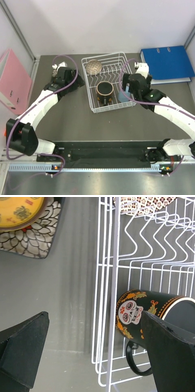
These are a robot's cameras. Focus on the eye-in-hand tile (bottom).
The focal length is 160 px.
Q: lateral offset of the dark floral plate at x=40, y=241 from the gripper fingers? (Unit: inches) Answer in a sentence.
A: The arm's lateral step to align the jaws with the dark floral plate at x=40, y=241 is 3.4 in to the left.
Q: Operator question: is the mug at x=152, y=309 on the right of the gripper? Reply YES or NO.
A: YES
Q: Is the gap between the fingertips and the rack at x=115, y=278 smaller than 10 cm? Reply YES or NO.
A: YES
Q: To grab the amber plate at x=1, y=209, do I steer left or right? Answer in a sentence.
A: In the photo, the amber plate at x=1, y=209 is found to the left of the gripper.
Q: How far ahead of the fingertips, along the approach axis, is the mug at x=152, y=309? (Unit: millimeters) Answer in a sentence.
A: Projected onto the approach axis, the distance from the fingertips to the mug at x=152, y=309 comes to 54 mm.
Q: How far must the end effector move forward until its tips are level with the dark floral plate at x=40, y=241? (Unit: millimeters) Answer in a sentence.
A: Depth-wise, along the approach, the dark floral plate at x=40, y=241 lies in front of the fingers by 145 mm.
